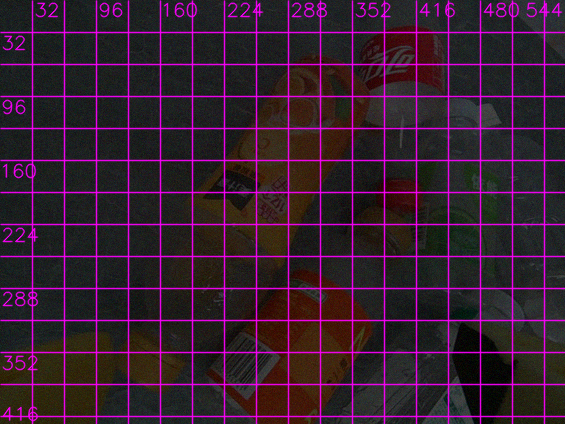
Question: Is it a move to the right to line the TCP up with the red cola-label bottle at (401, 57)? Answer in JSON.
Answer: {"estimate": true}

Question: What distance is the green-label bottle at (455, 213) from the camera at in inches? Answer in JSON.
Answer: {"estimate_in": 9.0}

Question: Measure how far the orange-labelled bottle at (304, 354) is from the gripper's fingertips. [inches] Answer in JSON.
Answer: {"estimate_in": 3.2}

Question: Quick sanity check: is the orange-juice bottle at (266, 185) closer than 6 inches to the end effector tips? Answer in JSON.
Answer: {"estimate": true}

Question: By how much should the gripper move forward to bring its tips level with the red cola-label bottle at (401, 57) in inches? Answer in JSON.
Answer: {"estimate_in": 7.5}

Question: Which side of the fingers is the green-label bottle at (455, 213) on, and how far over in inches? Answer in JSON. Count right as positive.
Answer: {"right_in": 4.5}

